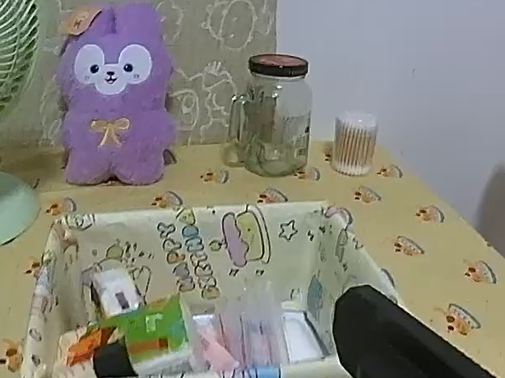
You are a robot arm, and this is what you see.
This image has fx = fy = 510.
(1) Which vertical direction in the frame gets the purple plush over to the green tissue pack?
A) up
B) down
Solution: B)
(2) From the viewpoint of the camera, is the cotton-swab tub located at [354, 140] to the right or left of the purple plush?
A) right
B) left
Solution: A)
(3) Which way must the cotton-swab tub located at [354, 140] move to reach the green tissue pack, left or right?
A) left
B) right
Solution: A)
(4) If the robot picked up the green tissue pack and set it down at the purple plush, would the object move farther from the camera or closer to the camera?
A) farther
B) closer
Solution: A)
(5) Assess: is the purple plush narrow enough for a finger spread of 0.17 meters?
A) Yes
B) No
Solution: A)
